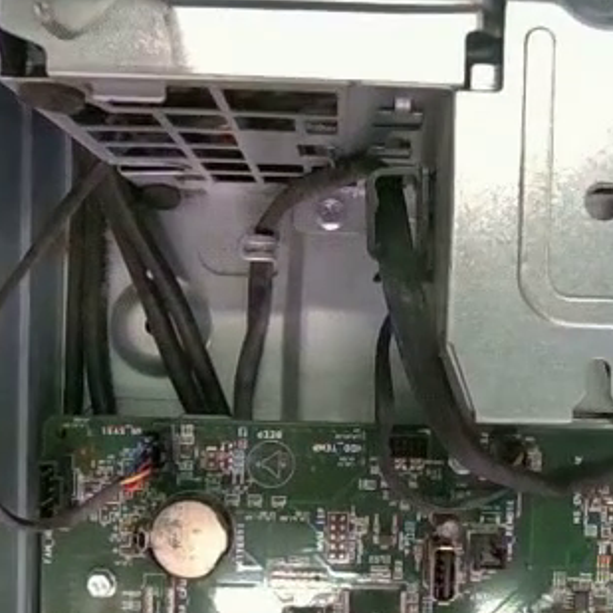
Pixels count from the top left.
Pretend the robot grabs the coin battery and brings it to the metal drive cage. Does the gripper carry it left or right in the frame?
right

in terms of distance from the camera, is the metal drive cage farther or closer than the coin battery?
closer

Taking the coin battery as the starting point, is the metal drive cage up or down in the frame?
up

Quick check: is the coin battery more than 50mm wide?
no

